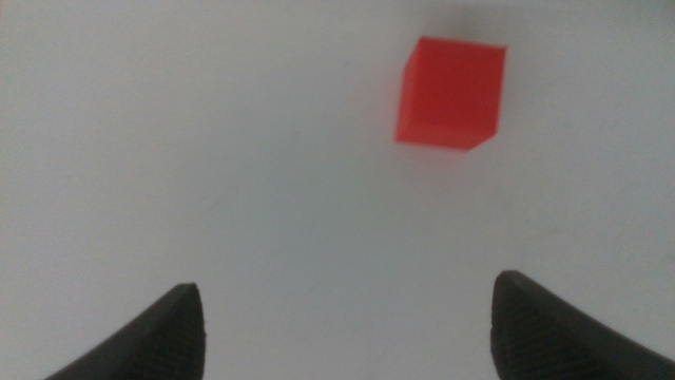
How far in the gripper's pointing direction does the red cube lie beyond the fingertips?
Close to 16.2 centimetres.
Determine the vertical component, in the gripper camera image, of the red cube's offset from the gripper's pointing line.
2.3 centimetres up relative to the gripper axis.
Relative to the gripper, how far over to the left or right is the red cube?
Roughly 5.9 centimetres to the right for the red cube.
